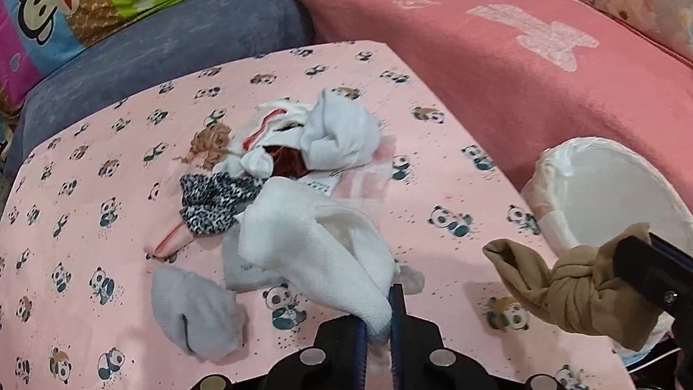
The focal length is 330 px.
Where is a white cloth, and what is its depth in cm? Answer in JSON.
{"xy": [322, 245], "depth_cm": 10.1}
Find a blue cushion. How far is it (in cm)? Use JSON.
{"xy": [228, 24], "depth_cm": 55.4}
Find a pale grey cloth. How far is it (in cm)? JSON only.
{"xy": [198, 314], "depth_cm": 16.0}
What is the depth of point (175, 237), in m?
0.222
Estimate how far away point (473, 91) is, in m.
0.471
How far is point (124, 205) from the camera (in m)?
0.247
